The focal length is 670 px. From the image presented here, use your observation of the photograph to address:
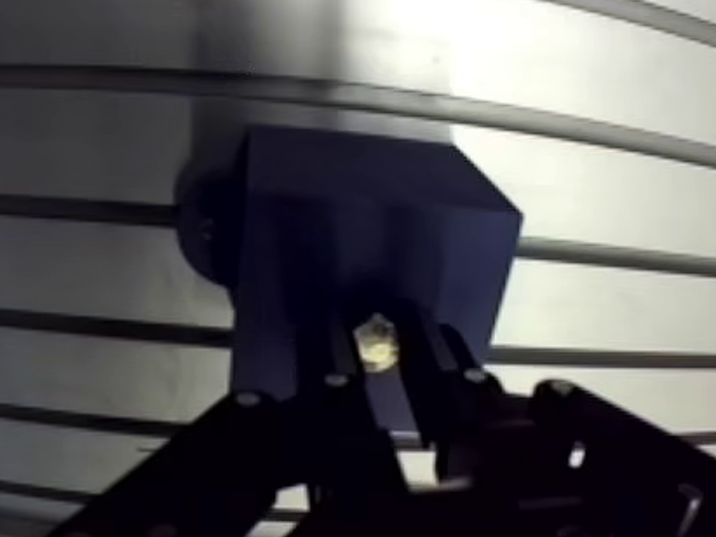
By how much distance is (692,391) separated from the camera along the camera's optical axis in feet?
1.02

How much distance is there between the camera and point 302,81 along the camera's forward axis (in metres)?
0.23

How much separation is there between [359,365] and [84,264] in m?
0.14

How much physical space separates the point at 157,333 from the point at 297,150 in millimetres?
107

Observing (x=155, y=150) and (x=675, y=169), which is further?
(x=675, y=169)

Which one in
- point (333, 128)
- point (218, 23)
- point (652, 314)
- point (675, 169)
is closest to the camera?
point (218, 23)

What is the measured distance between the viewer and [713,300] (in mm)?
289

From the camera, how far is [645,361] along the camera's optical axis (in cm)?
30.3

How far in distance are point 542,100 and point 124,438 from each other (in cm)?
22.3

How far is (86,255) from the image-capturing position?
238 millimetres

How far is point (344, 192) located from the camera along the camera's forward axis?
0.563ft

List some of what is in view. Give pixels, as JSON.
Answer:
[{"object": "bolt", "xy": [378, 344]}]

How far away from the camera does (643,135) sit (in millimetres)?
254

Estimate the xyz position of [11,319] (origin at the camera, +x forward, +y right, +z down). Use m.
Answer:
(0.249, -0.142, 0.022)

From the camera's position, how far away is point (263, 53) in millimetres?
215

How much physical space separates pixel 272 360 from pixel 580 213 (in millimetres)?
144

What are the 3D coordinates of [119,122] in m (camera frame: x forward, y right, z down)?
(0.218, -0.082, -0.051)

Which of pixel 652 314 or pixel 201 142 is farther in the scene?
pixel 652 314
